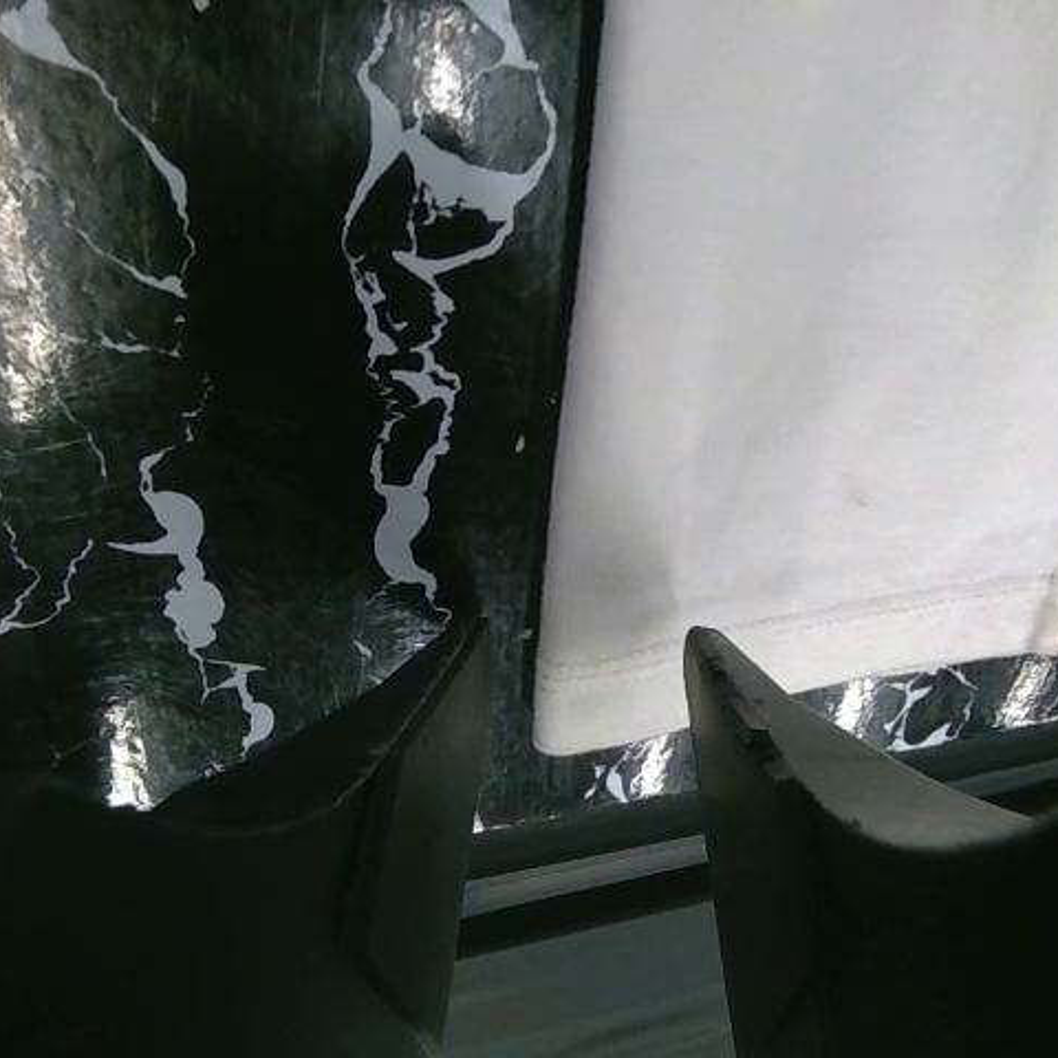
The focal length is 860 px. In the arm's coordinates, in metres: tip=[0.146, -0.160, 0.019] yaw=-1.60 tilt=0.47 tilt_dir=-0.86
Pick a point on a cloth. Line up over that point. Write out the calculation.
Cloth: pixel (935, 375)
Where the gripper would land: (572, 622)
Offset right in the image ≈ 0.074 m
Offset up in the image ≈ 0.037 m
Image right, in the arm's axes = (cos(yaw), sin(yaw)) = (cos(-1.60), sin(-1.60)) = (-0.029, -1.000)
Image up, in the arm's axes = (-sin(yaw), cos(yaw)) = (1.000, -0.029)
Move = offset right × image right + offset up × image up = 0.074 × (-0.029, -1.000) + 0.037 × (1.000, -0.029) = (0.035, -0.075) m
New position = tip + move = (0.146, -0.160) + (0.035, -0.075) = (0.181, -0.235) m
Length of the move = √(0.035² + (-0.075)²) = 0.083 m
Lined up to begin with (within 0.02 m)? 0.083 ≥ 0.02, so no
